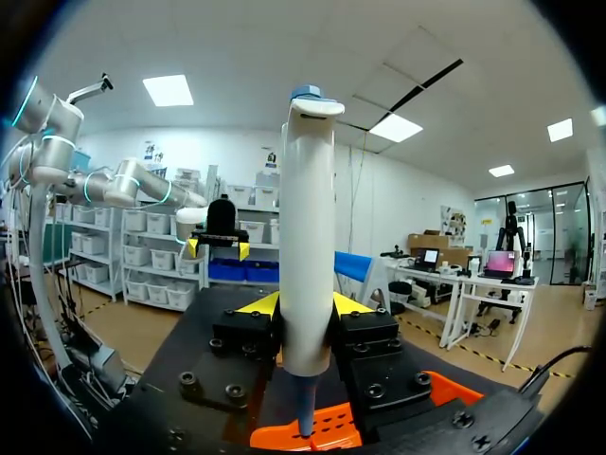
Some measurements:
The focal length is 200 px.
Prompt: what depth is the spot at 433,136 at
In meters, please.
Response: 2.387 m

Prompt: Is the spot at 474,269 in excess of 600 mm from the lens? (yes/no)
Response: yes

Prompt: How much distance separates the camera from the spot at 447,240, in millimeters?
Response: 3393 mm

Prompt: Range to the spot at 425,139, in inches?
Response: 100.3 in

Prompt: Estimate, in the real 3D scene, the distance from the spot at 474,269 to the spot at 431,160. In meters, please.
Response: 2.657 m

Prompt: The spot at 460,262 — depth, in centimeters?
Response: 276.6 cm

